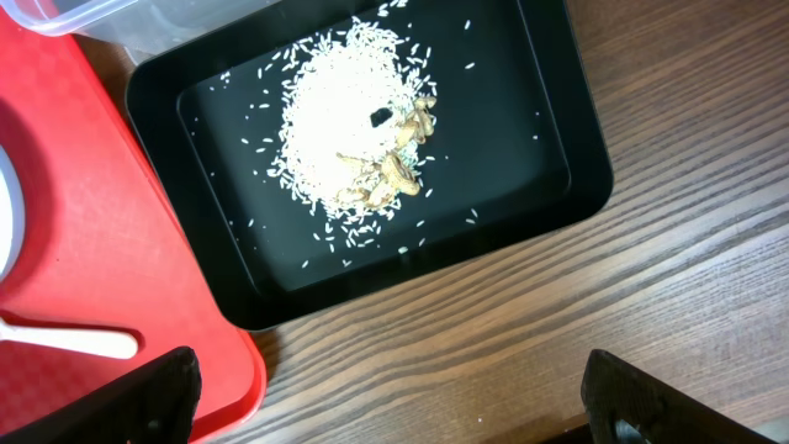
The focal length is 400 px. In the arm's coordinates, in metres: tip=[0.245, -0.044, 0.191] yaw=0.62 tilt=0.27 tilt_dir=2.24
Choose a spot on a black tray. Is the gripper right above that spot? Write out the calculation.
Black tray: pixel (533, 180)
Spot straight below the gripper: (396, 227)
Error right in the picture ≈ 0.096 m
Error up in the picture ≈ 0.035 m
Picture right, in the arm's axes = (cos(yaw), sin(yaw)) = (cos(0.62), sin(0.62)) = (0.814, 0.581)
Picture up, in the arm's axes = (-sin(yaw), cos(yaw)) = (-0.581, 0.814)
Move = error right × picture right + error up × picture up = 0.096 × (0.814, 0.581) + 0.035 × (-0.581, 0.814) = (0.058, 0.084) m
Goal = tip + move = (0.245, -0.044) + (0.058, 0.084) = (0.303, 0.040) m
Length of the move = √(0.058² + 0.084²) = 0.102 m
Lined up (within 0.02 m)? 0.102 ≥ 0.02, so no
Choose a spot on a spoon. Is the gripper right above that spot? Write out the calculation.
Spoon: pixel (102, 343)
Spot straight below the gripper: (396, 227)
Error right in the picture ≈ -0.231 m
Error up in the picture ≈ -0.094 m
Picture right, in the arm's axes = (cos(yaw), sin(yaw)) = (cos(0.62), sin(0.62)) = (0.814, 0.581)
Picture up, in the arm's axes = (-sin(yaw), cos(yaw)) = (-0.581, 0.814)
Move = error right × picture right + error up × picture up = -0.231 × (0.814, 0.581) + (-0.094) × (-0.581, 0.814) = (-0.133, -0.211) m
Goal = tip + move = (0.245, -0.044) + (-0.133, -0.211) = (0.112, -0.255) m
Length of the move = √((-0.133)² + (-0.211)²) = 0.249 m
Lined up (within 0.02 m)? 0.249 ≥ 0.02, so no
